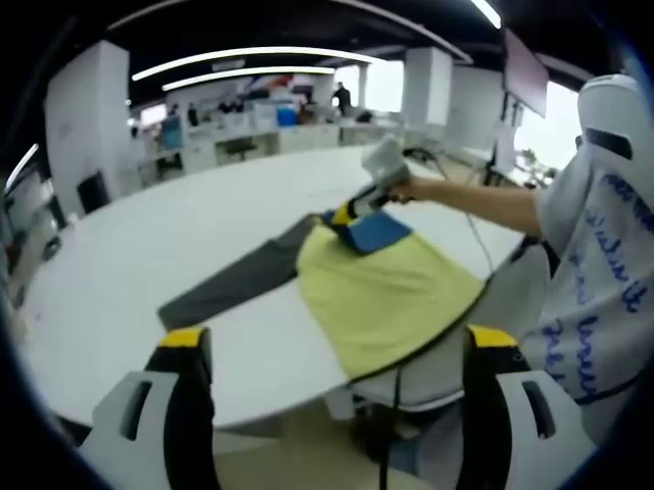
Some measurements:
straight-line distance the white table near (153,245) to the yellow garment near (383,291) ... 64.8 centimeters
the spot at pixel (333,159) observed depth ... 113.9 centimeters
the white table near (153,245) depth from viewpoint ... 48.5 centimeters
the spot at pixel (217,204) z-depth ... 68.7 centimeters
